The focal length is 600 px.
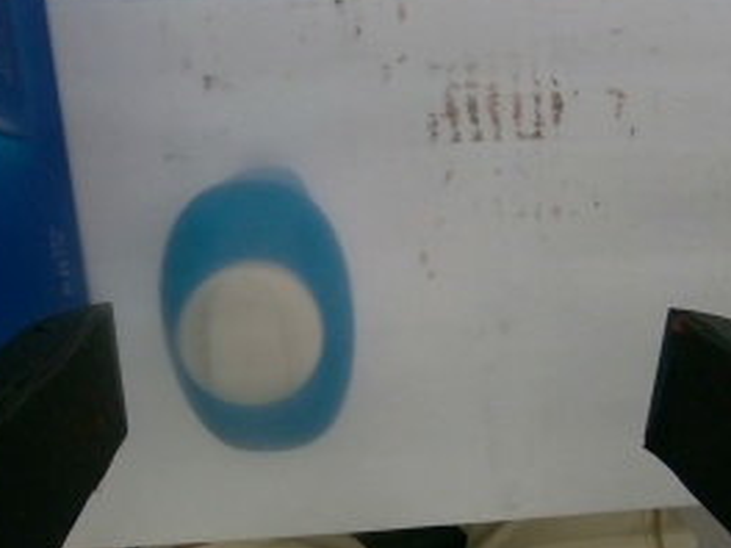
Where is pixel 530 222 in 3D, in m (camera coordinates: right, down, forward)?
(0.087, -0.027, 0.329)

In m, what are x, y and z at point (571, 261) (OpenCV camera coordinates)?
(0.112, -0.007, 0.338)

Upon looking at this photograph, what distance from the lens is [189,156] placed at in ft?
0.967

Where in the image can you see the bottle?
(256, 330)

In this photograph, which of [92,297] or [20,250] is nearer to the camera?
[20,250]

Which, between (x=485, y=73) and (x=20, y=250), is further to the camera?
(x=485, y=73)

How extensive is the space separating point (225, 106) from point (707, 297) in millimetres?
288

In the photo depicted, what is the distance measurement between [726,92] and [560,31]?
0.099 metres

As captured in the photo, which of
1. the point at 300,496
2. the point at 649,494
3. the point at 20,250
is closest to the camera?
the point at 20,250

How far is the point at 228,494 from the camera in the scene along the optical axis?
33.0cm

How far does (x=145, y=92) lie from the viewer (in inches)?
11.28

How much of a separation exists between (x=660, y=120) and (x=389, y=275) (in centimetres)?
16.4

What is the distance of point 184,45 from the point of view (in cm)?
28.5

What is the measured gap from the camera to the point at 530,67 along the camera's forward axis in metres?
0.312

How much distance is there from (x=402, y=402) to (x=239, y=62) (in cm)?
19.9

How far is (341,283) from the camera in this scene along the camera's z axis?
320mm

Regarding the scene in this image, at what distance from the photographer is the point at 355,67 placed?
11.75 inches

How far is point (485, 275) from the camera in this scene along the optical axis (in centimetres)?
33.1
